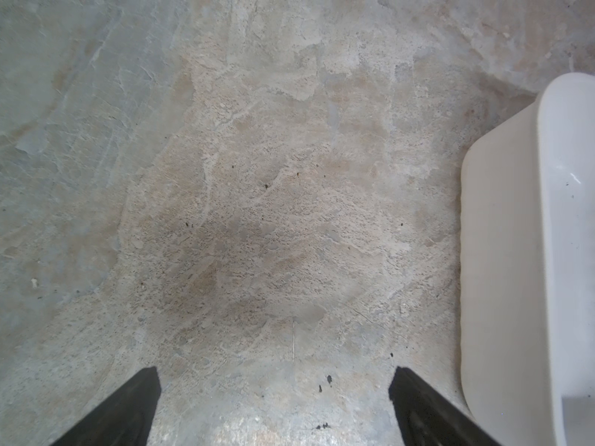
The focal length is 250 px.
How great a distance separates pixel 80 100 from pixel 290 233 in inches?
6.05

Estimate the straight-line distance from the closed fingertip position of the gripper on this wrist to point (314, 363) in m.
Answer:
0.078

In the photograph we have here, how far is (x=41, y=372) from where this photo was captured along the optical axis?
0.400ft

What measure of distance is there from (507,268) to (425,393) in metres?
0.123

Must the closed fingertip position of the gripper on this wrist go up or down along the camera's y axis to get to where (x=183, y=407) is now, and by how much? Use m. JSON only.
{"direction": "down", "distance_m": 0.047}

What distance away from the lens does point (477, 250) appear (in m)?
0.187

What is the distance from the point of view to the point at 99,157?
14.6 cm

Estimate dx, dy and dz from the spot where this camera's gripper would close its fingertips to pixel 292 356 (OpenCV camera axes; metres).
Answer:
(0.003, 0.028, 0.066)

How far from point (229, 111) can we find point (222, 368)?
0.515ft

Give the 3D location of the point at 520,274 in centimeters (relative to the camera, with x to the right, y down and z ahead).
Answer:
(13.1, 2.8, 15.6)

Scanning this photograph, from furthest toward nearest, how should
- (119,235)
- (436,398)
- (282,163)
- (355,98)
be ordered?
(355,98), (282,163), (119,235), (436,398)

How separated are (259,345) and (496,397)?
0.149m

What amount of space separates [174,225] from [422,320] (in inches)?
7.23

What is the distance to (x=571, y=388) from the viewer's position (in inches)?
8.43

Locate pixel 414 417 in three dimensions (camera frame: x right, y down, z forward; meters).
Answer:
(0.039, 0.061, 0.085)

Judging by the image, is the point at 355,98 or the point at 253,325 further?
the point at 355,98

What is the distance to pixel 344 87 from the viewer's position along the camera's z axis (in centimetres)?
20.1

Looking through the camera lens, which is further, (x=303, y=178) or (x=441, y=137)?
(x=441, y=137)

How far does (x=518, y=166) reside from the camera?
0.545ft

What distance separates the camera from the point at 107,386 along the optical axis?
0.129 meters

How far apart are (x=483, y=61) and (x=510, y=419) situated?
0.268 meters

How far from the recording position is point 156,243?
147mm

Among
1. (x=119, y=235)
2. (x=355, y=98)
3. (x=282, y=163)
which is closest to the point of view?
(x=119, y=235)

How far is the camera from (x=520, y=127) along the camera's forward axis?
16.9 cm

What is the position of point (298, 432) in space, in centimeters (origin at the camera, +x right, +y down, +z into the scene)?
(0.0, 12.1, 15.2)

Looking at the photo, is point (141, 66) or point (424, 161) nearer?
point (141, 66)

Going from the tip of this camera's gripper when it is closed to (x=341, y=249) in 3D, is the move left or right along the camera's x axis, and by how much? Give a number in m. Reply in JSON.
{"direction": "right", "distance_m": 0.037}
